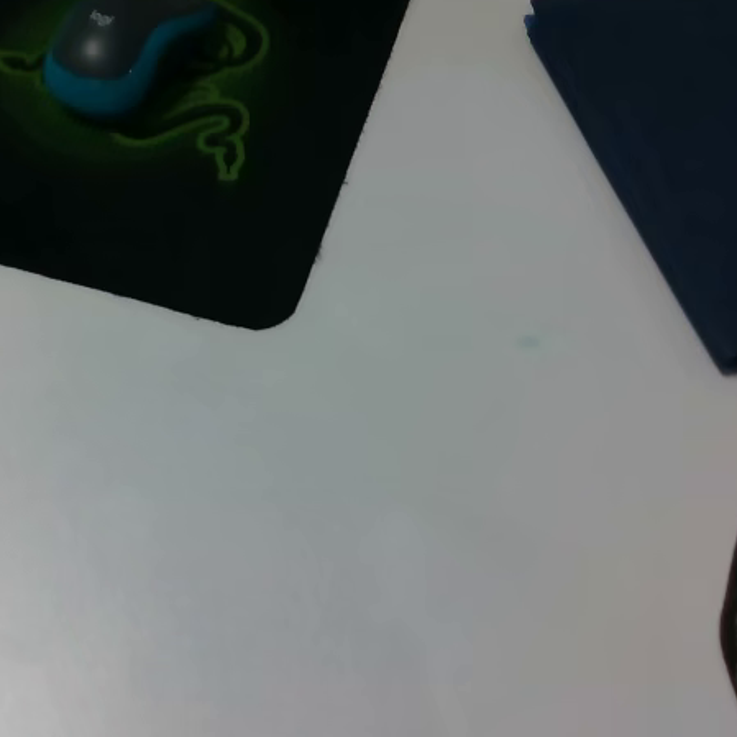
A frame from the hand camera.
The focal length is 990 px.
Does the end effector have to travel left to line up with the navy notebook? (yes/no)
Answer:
No.
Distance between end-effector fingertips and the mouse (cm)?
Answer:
It measures 38.1 centimetres.
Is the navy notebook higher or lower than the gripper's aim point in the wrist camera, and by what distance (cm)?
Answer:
About 1.7 centimetres up.
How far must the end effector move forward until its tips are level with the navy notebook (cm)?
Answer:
37.2 centimetres forward.
